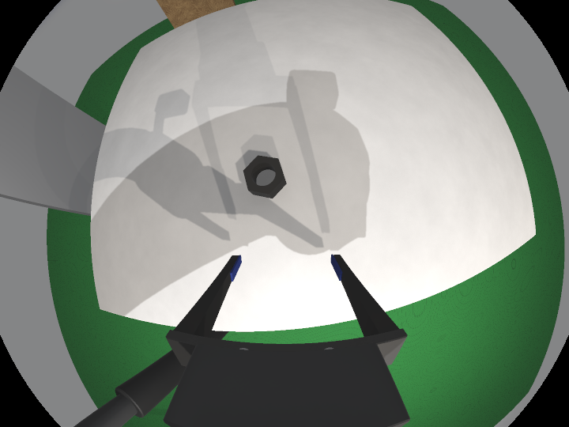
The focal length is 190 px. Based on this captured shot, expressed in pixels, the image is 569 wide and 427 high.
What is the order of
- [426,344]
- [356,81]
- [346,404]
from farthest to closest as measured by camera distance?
1. [426,344]
2. [356,81]
3. [346,404]

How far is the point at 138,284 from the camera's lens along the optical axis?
21.1 cm

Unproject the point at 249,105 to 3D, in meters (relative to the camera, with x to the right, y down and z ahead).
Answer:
(-0.047, -0.145, 0.227)

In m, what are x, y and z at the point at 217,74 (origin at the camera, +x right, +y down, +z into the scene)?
(-0.110, -0.228, 0.246)

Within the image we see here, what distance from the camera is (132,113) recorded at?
0.264m

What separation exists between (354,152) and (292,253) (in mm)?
132

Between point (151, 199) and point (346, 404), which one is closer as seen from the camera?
point (346, 404)

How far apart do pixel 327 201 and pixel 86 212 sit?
1.419 meters

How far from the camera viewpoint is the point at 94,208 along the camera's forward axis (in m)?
0.244

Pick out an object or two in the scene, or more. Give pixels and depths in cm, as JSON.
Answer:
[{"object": "nut", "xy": [260, 167], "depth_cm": 20.0}]

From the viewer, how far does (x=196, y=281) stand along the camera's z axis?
20.2 centimetres

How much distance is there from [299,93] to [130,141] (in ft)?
0.976

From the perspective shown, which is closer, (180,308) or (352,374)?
(352,374)

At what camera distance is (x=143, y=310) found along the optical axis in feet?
0.672

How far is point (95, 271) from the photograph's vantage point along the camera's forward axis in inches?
8.90

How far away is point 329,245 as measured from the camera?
0.630ft

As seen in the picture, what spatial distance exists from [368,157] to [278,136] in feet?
0.355

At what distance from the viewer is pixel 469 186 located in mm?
179
